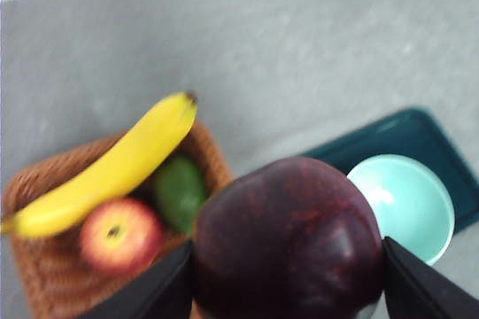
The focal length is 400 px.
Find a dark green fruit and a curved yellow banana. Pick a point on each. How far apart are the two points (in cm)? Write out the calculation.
Dark green fruit: pixel (180, 190), depth: about 38.3 cm
Curved yellow banana: pixel (156, 135), depth: about 36.2 cm
Gap in the image plane: about 5.5 cm
Depth gap = 38.3 - 36.2 = 2.1 cm
Distance = sqrt(gap in the image plane^2 + depth gap^2) = sqrt(5.5^2 + 2.1^2) = 5.9 cm
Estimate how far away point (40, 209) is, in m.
0.349
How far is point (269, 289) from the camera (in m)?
0.095
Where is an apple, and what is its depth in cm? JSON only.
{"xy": [120, 239], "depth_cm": 34.8}
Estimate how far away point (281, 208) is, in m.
0.102
